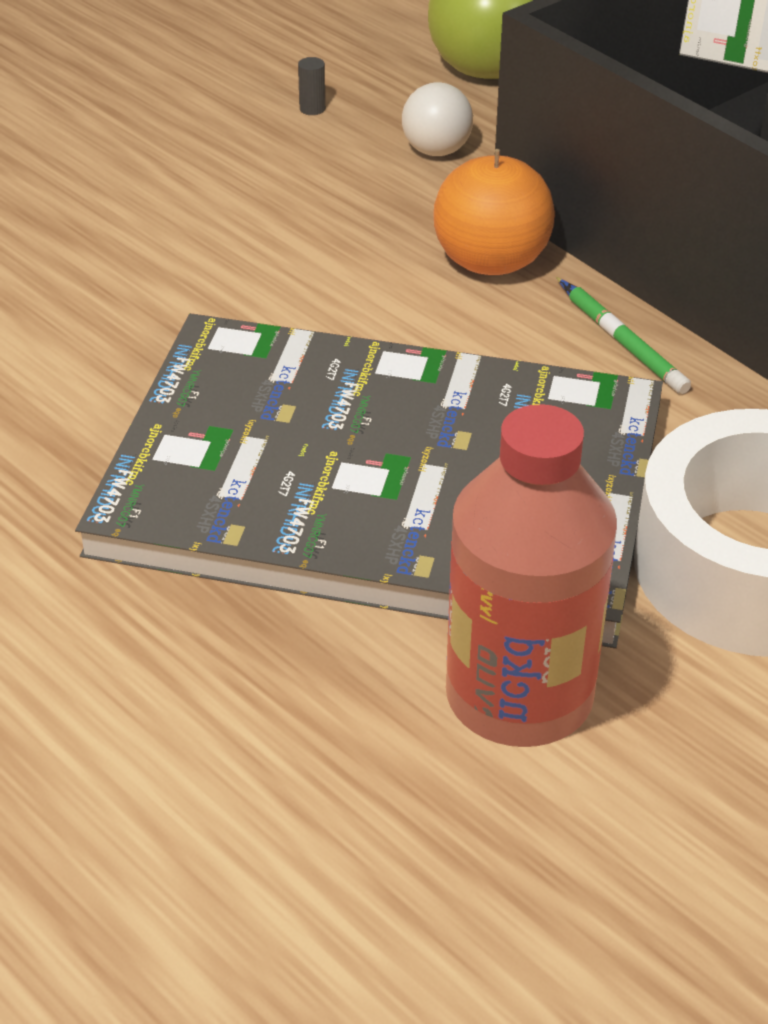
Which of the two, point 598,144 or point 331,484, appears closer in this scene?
point 331,484

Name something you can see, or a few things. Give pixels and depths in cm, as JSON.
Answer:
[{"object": "bottle", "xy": [529, 585], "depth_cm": 62.8}, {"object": "book", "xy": [342, 461], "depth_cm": 79.5}]

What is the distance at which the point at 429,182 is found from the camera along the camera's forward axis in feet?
3.287

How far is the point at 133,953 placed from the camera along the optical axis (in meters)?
0.622

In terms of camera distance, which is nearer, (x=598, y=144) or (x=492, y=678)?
(x=492, y=678)

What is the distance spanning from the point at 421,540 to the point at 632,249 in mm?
243

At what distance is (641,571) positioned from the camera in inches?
29.74

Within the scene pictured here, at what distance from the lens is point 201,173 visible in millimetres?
1009

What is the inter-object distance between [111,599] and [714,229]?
1.156ft

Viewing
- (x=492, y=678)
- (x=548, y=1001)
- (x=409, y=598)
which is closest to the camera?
(x=548, y=1001)

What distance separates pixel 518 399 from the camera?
828mm

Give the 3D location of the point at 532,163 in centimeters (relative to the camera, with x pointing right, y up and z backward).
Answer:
(8.2, 19.3, -93.9)

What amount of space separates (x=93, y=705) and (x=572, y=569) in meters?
0.216

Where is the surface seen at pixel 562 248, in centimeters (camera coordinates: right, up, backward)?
(10.0, 14.8, -95.1)

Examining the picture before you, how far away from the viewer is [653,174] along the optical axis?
0.866m

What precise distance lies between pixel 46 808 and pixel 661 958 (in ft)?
0.802

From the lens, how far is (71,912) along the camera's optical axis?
2.082 feet

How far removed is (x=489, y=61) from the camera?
105.6 cm
